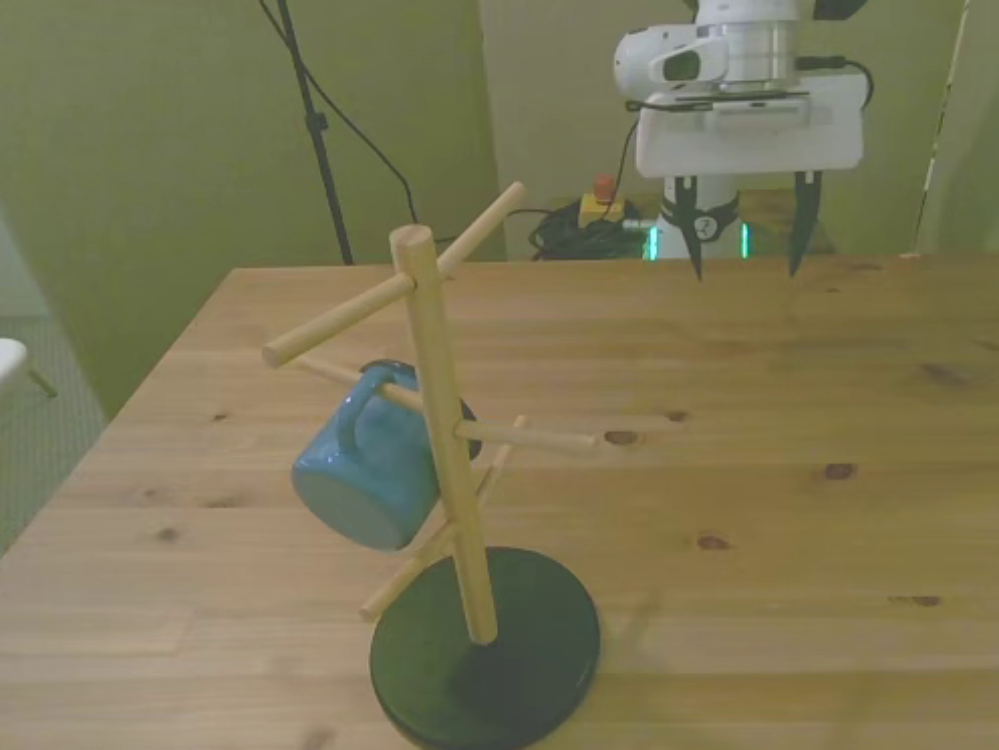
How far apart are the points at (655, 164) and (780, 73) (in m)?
0.13
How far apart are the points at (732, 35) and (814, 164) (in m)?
0.14
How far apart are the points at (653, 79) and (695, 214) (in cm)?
12.8
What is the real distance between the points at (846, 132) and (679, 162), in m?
0.15
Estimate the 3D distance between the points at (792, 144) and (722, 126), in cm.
6.4
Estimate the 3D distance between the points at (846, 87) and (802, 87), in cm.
3.7
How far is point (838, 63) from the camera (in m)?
0.68
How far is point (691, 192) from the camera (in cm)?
72.1
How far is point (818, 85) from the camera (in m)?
0.68
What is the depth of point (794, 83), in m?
0.68
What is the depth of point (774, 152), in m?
0.70
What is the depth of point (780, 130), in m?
0.69
